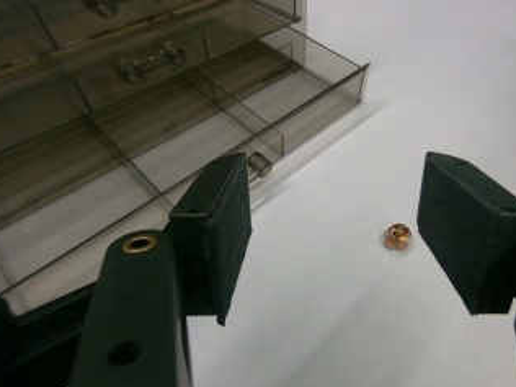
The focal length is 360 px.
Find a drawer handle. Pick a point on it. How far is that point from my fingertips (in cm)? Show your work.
Where the fingertips would meet: at (341, 202), depth ≈ 11.2 cm
Drawer handle: at (131, 69), depth ≈ 18.0 cm
Ahead = object depth − fingertip depth = 18.0 − 11.2 = 6.8 cm
Right of the fingertips ≈ -10.1 cm
Down from the fingertips ≈ -6.7 cm
Distance = √(ahead² + right² + down²) = √(6.8² + (-10.1)² + (-6.7)²) = 13.9 cm
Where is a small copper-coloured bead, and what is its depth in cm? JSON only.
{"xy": [397, 232], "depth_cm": 17.6}
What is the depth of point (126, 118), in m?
0.226
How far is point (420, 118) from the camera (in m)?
0.243
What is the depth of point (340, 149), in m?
0.223
